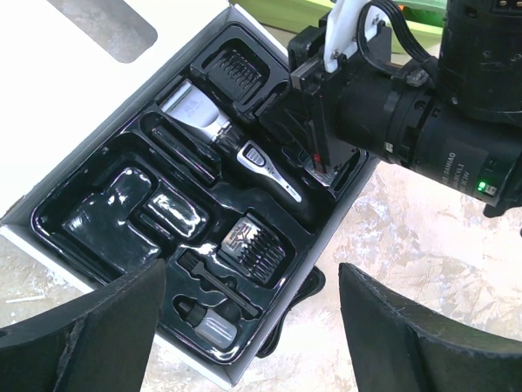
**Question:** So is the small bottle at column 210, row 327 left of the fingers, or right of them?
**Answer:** Left.

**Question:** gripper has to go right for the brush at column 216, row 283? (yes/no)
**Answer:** No.

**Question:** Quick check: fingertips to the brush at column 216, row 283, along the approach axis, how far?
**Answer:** 6.4 centimetres.

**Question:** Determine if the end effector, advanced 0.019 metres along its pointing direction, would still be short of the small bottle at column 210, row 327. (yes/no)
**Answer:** Yes.

